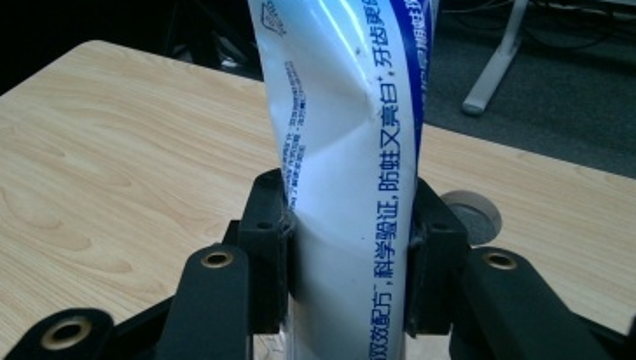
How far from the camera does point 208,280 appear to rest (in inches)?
2.59

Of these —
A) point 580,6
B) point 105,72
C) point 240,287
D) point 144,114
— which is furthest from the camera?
point 580,6

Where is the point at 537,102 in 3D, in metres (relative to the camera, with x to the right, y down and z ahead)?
(0.726, -0.258, 1.281)

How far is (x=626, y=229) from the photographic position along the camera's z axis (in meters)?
0.27

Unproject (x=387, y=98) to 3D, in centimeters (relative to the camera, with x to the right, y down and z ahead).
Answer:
(1.3, -1.6, 7.3)

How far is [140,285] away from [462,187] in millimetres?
256

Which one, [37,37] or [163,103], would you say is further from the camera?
[37,37]

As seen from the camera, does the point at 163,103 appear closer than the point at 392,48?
No

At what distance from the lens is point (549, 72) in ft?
4.51

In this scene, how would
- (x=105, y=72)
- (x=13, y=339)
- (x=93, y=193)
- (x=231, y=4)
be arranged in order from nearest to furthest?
(x=13, y=339)
(x=93, y=193)
(x=105, y=72)
(x=231, y=4)

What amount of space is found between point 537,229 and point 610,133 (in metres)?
1.17

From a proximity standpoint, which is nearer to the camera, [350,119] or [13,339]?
[350,119]

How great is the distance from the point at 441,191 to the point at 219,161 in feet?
0.64

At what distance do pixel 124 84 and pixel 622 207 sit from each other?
0.50 metres

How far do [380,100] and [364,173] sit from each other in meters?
0.01

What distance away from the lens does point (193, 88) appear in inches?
16.86

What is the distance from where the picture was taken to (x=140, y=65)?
471mm

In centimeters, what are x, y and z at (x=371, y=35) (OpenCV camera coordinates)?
(1.0, -2.7, 7.3)

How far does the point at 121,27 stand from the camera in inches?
46.03

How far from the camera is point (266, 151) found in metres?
0.35

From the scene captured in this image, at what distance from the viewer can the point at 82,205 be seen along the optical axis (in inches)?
12.97

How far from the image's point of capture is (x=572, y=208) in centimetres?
28.2

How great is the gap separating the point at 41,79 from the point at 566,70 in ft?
5.08
